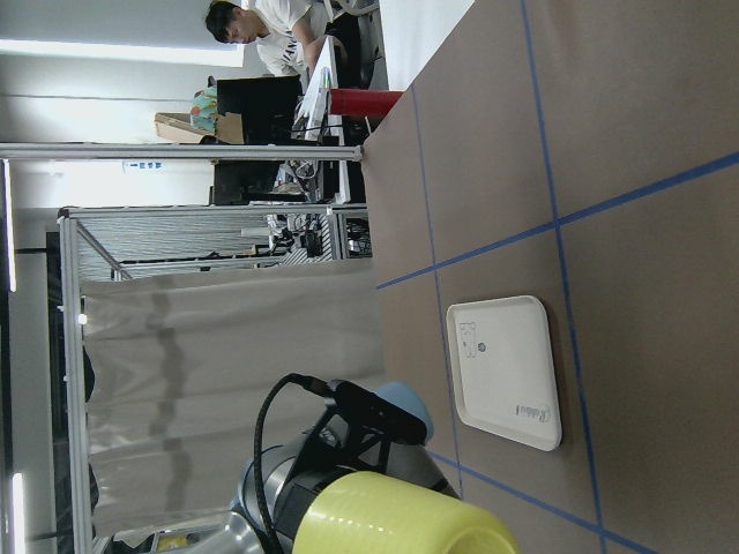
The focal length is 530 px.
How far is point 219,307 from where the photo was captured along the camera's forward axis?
1.91 metres

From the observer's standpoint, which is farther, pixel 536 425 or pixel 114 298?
pixel 114 298

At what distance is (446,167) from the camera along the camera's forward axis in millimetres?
1017

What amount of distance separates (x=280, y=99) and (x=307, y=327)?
937 millimetres

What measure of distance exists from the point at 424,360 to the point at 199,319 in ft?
3.32

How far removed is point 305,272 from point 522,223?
1.30m

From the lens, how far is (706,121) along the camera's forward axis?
0.50 metres

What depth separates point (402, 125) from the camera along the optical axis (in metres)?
1.21

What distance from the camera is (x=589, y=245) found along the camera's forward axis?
658mm

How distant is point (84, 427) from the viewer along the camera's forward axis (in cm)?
173.2

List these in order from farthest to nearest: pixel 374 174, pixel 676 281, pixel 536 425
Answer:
pixel 374 174 → pixel 536 425 → pixel 676 281

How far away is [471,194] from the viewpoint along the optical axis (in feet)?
3.06

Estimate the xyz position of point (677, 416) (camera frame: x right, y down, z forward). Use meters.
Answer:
(0.316, 0.145, 0.549)

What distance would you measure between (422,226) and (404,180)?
0.14m

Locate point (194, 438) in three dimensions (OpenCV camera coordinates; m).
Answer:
(-0.607, 0.561, 1.839)

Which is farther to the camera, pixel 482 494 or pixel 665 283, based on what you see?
pixel 482 494

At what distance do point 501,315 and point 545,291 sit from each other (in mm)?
124

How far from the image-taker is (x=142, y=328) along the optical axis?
1.84 m

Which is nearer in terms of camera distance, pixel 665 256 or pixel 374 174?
pixel 665 256

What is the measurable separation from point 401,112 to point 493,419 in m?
0.70

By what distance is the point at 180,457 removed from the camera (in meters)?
1.82

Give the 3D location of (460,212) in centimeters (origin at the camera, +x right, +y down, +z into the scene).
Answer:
(16.3, -11.4, 97.3)

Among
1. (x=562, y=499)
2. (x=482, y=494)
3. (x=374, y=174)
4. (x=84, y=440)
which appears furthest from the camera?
(x=84, y=440)
